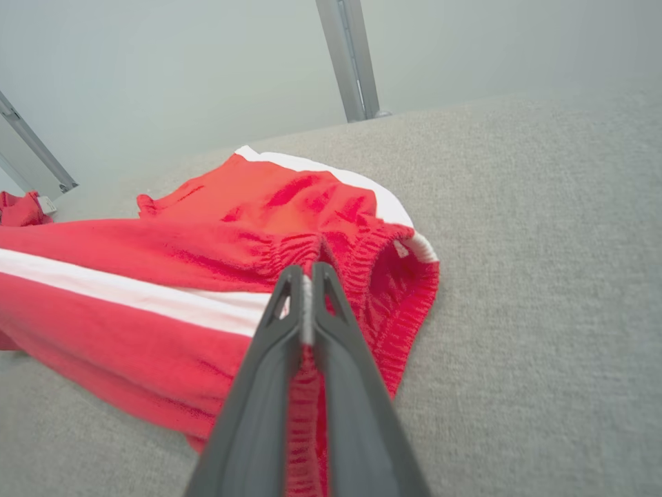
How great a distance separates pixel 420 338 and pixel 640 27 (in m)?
0.66

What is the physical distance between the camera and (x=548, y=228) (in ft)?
0.67

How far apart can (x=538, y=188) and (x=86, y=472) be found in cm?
32.1

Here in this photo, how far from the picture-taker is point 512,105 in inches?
12.59

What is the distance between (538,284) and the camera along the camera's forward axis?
18.1cm

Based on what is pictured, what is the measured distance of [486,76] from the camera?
621mm

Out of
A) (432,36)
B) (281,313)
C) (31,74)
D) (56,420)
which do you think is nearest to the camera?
(281,313)

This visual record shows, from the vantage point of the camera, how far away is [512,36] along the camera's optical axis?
1.871ft

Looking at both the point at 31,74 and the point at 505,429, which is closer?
the point at 505,429

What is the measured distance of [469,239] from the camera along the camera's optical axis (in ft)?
0.70

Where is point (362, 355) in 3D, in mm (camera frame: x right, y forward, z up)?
(6, 71, -22)

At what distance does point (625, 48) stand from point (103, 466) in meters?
0.81

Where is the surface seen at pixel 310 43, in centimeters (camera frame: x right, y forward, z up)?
(-3.8, 63.6, 38.7)

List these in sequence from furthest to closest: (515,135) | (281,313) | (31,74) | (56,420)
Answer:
1. (31,74)
2. (515,135)
3. (56,420)
4. (281,313)

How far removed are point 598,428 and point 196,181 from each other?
379 mm

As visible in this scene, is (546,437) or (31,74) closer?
(546,437)

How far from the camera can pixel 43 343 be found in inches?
6.73

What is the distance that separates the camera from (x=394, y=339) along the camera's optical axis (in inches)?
6.71

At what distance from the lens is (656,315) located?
0.516 feet

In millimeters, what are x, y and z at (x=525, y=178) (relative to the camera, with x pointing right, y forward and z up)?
(129, 239, 47)

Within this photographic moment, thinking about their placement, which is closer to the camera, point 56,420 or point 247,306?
point 247,306

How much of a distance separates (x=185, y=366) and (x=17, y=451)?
190mm

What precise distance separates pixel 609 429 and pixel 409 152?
0.23 metres
